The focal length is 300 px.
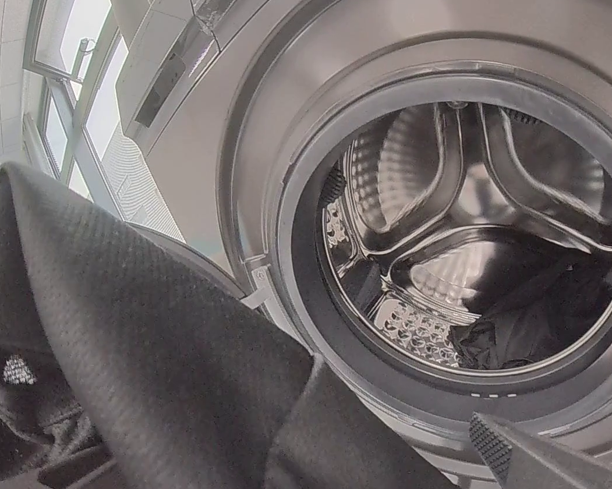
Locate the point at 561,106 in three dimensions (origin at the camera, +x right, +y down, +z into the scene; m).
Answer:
(0.129, -0.073, 0.116)

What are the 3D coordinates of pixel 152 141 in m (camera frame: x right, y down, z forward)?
(-0.186, -0.126, 0.337)

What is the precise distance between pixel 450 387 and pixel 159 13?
505mm

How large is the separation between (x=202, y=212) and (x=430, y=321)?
437 millimetres

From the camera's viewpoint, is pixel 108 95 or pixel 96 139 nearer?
pixel 108 95

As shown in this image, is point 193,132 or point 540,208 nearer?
point 193,132

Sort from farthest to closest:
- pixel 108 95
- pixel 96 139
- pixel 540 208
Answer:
pixel 96 139
pixel 108 95
pixel 540 208

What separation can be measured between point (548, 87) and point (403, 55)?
0.084 metres

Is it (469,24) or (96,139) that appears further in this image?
(96,139)

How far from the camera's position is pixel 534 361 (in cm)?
31.5

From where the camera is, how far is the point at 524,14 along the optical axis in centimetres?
11.1

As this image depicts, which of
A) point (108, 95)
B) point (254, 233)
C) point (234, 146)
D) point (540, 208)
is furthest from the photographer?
point (108, 95)

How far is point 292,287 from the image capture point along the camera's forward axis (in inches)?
11.77

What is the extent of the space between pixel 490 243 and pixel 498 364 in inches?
7.56

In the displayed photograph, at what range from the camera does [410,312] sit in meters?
0.546

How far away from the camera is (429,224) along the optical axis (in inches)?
19.24

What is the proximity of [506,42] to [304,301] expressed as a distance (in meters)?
0.269

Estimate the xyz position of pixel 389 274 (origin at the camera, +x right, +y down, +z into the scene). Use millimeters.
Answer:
(167, 59, 585)

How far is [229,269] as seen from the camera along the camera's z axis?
0.349m

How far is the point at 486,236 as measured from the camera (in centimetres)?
43.5

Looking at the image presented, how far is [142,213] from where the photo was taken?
2220 mm

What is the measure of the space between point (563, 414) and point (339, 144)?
0.280 meters

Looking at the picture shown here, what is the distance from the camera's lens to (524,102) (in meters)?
0.128
